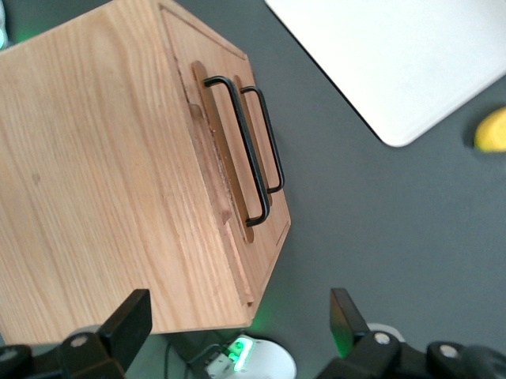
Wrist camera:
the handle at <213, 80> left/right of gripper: Left
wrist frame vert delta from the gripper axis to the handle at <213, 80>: 14.6cm up
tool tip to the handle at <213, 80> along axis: 18.6cm
